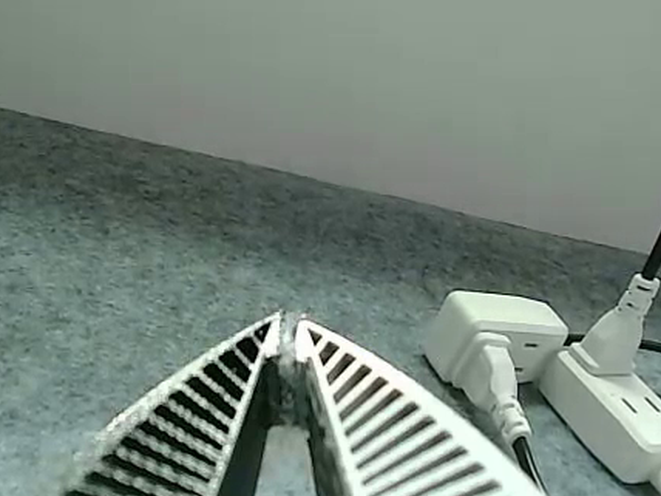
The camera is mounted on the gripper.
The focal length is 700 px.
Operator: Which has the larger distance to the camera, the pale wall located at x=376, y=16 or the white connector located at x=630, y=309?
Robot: Farther: the pale wall
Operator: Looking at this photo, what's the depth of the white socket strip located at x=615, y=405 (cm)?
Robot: Depth: 23.6 centimetres.
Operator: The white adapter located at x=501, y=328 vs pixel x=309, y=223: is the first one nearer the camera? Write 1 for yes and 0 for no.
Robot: 1
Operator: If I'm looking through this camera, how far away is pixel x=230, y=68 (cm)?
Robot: Maybe 34.3 centimetres.
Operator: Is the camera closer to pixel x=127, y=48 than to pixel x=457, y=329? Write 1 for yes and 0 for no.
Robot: 0
